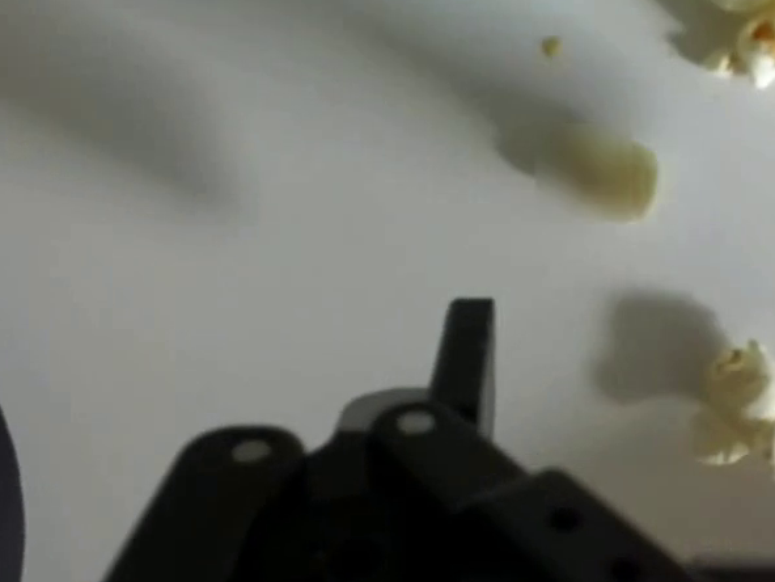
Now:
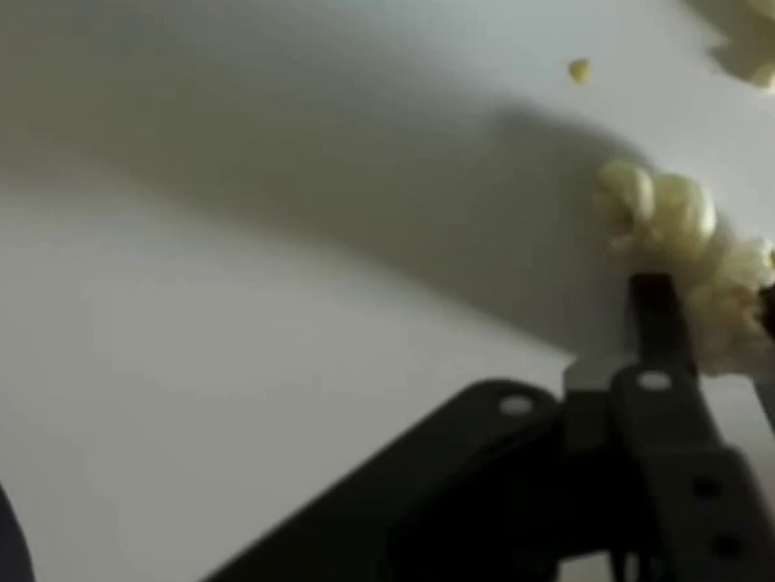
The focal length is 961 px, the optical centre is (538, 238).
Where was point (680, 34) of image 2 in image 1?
[641, 20]
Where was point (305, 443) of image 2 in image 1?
[282, 375]
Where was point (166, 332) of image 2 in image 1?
[162, 264]
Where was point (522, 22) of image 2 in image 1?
[502, 1]
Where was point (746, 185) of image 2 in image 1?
[694, 156]
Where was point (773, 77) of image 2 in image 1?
[722, 62]
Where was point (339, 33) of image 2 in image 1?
[337, 0]
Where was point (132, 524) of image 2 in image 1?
[117, 443]
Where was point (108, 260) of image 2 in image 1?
[112, 194]
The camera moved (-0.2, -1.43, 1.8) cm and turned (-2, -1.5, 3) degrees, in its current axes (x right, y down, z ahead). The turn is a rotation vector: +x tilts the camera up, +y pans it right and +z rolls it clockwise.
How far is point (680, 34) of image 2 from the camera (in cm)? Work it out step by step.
Same point in image 1: (641, 20)
Lens distortion: small
Without the rotation = (641, 20) rotated by (2, 1.5, -3) degrees = (655, -22)
Shift in y = -22 − 34 = -56 px
Pixels from centre = -22 − 238 = -260 px
Depth = (focal length × move down − pixels from centre × move ahead) ÷ shift = (961 × (-1.43) − (-260) × 1.8) ÷ (-56) = (-1374.23 − (-468)) ÷ (-56) = -906.23 ÷ (-56) = 16.2 cm
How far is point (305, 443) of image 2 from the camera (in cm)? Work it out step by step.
Same point in image 1: (282, 375)
Lens distortion: small
Without the rotation = (282, 375) rotated by (2, 1.5, -3) degrees = (316, 353)
Shift in y = 353 − 443 = -90 px
Pixels from centre = 353 − 238 = 115 px
Depth = (focal length × move down − pixels from centre × move ahead) ÷ shift = (961 × (-1.43) − 115 × 1.8) ÷ (-90) = (-1374.23 − 207) ÷ (-90) = -1581.23 ÷ (-90) = 17.6 cm
